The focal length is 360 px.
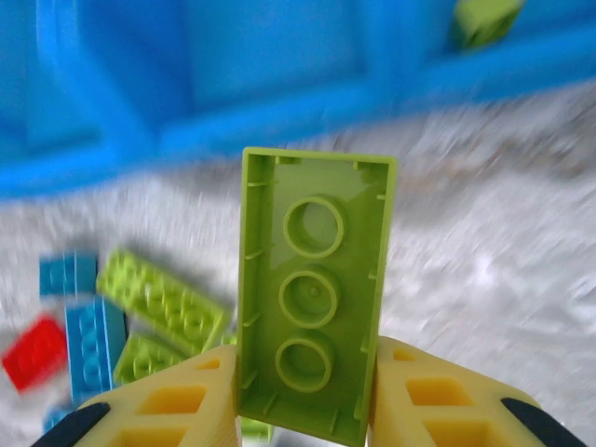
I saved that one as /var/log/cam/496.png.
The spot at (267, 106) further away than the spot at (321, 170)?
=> Yes
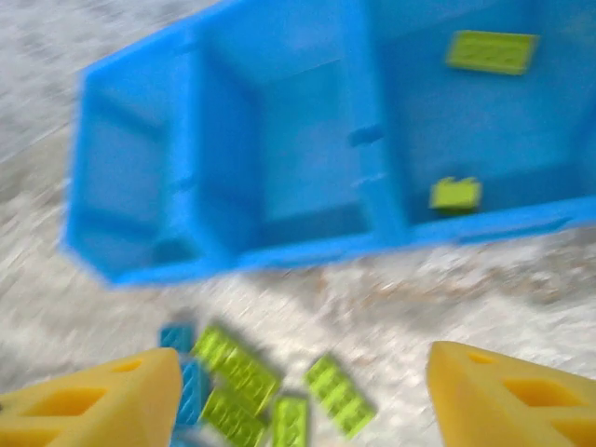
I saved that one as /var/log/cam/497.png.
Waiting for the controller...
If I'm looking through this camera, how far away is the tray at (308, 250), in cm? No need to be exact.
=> 30 centimeters
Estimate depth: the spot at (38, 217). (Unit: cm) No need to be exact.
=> 57 centimeters
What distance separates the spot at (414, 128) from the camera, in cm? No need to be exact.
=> 34 centimeters
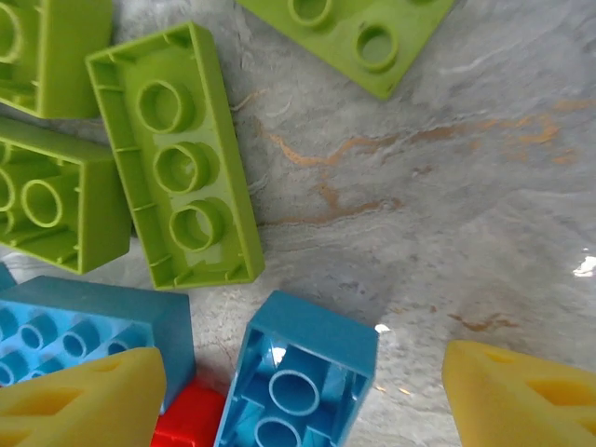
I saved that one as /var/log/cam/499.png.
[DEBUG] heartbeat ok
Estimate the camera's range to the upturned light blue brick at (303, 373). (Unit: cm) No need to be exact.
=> 9 centimeters
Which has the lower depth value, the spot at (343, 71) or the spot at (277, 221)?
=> The spot at (343, 71)
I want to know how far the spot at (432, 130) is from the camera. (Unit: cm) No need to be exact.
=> 9 centimeters
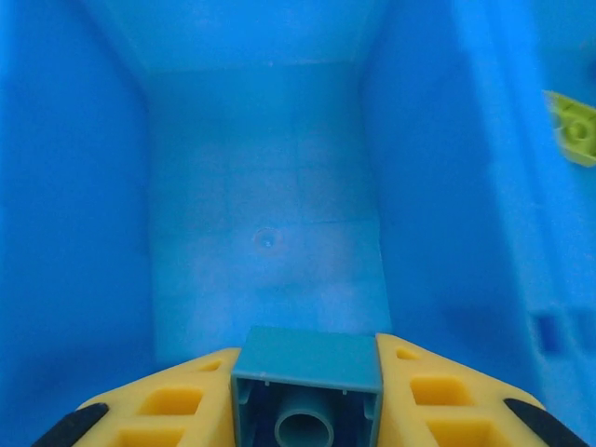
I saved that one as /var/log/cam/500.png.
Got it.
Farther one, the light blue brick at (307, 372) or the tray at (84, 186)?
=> The tray
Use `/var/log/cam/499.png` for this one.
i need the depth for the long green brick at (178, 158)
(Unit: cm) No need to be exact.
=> 10 centimeters
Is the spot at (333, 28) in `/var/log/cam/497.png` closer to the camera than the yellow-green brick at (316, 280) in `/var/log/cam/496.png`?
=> No
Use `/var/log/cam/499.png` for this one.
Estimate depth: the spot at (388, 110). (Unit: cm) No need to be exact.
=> 9 centimeters
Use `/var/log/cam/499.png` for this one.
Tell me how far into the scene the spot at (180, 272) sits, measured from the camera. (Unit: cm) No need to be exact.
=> 11 centimeters
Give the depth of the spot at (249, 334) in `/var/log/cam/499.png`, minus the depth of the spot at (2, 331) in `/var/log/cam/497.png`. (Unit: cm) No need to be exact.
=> -45 centimeters
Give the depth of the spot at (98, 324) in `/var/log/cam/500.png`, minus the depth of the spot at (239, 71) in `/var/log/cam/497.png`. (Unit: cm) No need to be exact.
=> -26 centimeters
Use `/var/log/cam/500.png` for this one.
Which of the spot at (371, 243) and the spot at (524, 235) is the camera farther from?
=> The spot at (371, 243)
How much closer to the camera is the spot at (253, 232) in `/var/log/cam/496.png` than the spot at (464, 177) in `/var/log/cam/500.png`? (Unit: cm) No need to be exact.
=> 3 centimeters
